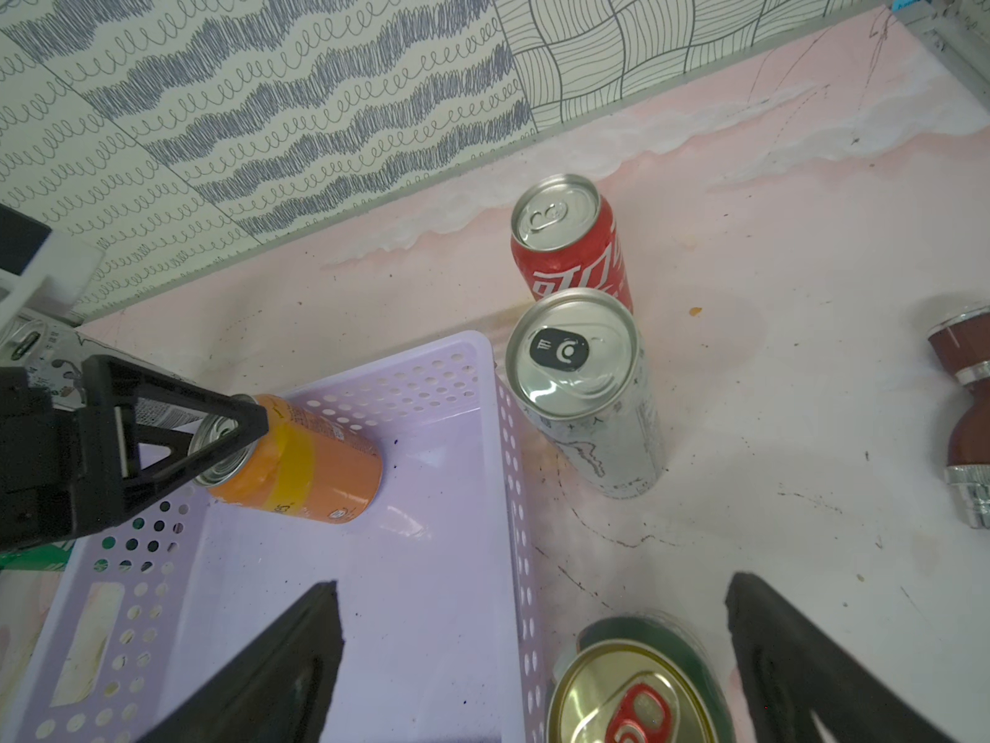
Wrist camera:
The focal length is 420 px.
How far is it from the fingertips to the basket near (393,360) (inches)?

My estimate: 8.4in.

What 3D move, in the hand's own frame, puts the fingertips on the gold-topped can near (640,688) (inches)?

It's 1.4in right, 2.4in down and 0.6in forward in the gripper's frame.

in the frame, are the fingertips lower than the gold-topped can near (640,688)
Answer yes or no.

No.

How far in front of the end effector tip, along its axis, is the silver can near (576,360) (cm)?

About 8.2cm, forward only.

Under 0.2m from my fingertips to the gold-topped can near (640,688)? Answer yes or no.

yes

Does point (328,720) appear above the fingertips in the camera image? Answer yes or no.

No.

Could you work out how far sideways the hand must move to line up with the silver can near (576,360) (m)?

Roughly 0.017m right.

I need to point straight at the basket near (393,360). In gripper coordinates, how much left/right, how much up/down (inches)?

The alignment correction needed for the basket near (393,360) in the gripper's frame is 3.7in left and 1.4in down.

